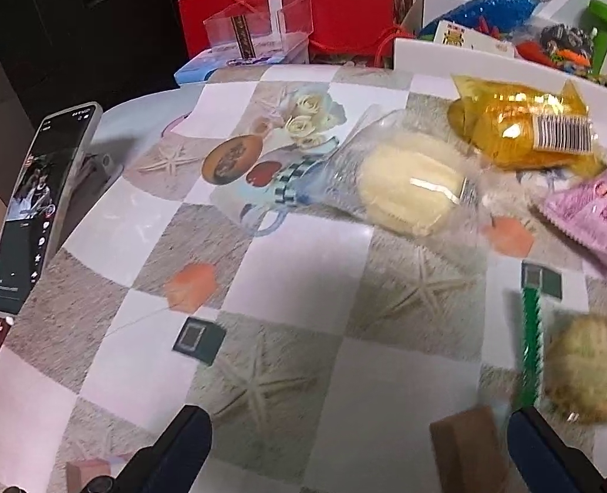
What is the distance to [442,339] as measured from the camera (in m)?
0.145

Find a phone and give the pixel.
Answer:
[39, 210]

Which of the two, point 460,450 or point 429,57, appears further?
point 429,57

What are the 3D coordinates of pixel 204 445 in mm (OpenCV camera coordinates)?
(-33, 59, 96)

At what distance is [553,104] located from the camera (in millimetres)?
169

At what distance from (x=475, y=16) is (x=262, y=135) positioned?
403 millimetres

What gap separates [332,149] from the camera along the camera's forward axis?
0.775 feet

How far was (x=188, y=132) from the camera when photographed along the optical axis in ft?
0.897

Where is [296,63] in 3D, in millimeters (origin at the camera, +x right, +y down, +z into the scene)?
(-16, -222, 398)

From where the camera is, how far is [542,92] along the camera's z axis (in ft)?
0.563

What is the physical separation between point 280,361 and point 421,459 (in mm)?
72

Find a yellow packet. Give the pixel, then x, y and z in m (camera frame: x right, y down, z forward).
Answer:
(520,125), at (0.122, -0.077, 0.176)

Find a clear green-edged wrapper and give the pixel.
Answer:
(590, 367)

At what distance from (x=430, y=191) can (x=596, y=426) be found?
13.4 centimetres

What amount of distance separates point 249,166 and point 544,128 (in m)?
0.187

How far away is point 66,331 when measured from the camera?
0.164m

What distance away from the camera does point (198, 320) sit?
0.169 meters

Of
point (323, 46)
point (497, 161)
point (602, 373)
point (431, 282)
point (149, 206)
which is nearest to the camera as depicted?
point (602, 373)

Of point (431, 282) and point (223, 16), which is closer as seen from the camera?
point (431, 282)

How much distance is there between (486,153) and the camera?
193 mm
